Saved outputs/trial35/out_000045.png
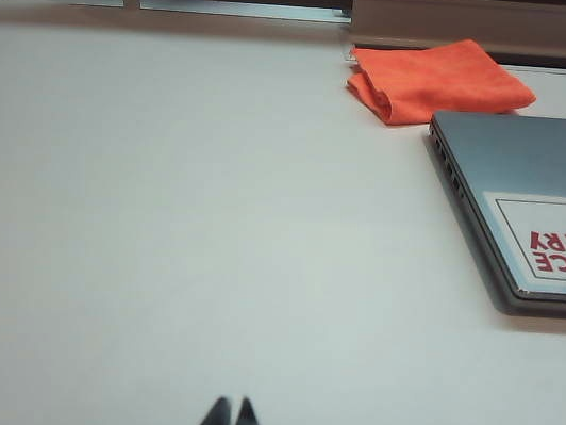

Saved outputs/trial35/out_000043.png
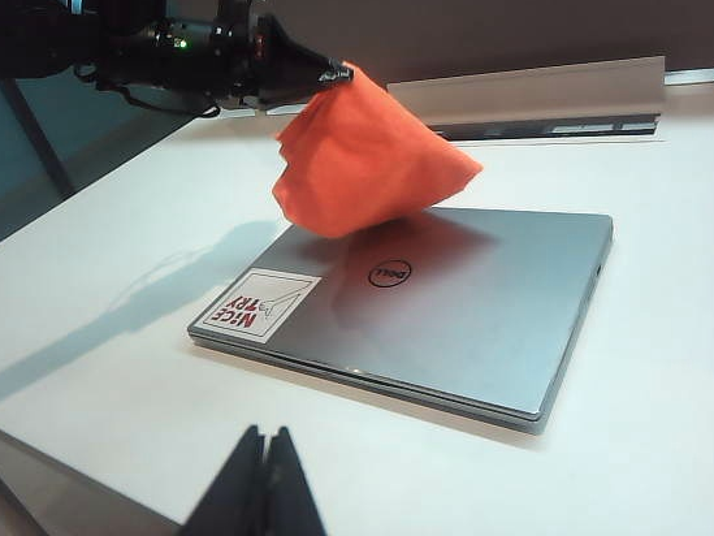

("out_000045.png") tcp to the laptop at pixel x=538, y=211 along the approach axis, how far Roughly 22.9 centimetres ahead of the tips.
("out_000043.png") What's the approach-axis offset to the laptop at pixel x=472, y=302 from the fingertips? Something like 30.3 centimetres.
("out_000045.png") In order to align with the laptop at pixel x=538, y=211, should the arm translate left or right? Right, no doubt.
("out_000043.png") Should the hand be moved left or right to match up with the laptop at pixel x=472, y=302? That's right.
